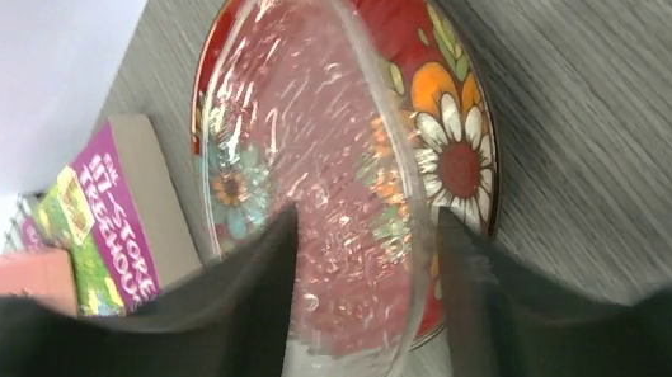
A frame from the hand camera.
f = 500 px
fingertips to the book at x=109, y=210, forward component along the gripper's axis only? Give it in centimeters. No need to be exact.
Around 8 centimetres forward.

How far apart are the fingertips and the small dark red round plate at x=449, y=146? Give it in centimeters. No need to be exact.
4 centimetres in a straight line.

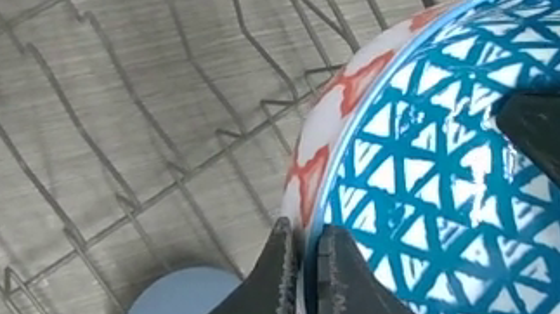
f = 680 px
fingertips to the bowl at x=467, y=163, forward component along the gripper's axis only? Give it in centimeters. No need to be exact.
Around 5 centimetres forward.

